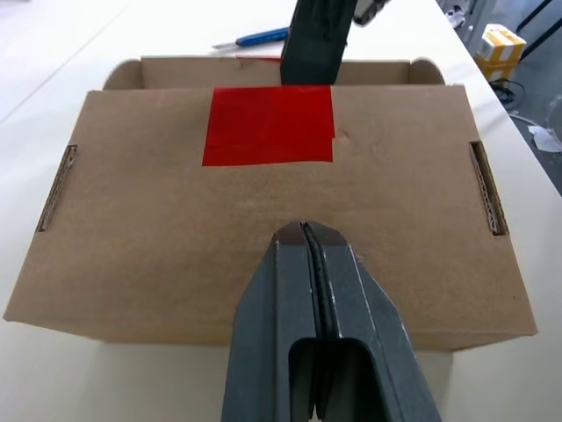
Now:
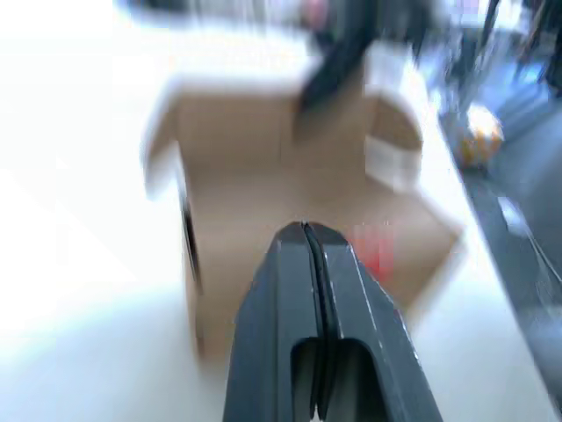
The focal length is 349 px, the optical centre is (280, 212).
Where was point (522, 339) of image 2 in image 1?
out of view
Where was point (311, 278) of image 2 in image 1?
on the gripper
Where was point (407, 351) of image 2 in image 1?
on the gripper
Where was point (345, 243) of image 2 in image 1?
on the gripper
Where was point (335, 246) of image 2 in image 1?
on the gripper
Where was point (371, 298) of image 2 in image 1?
on the gripper
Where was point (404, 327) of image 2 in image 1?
on the gripper
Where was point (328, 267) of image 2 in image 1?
on the gripper
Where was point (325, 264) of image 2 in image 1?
on the gripper
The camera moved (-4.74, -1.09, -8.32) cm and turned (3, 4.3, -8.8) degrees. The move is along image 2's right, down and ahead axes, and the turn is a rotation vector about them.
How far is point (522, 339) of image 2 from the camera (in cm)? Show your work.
Match in image 1: out of view, so can't triangulate
Depth by eye ≈ 22.4 cm
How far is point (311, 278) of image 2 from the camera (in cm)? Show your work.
Match in image 1: it moves with the camera, so can't triangulate
Depth by eye ≈ 6.5 cm
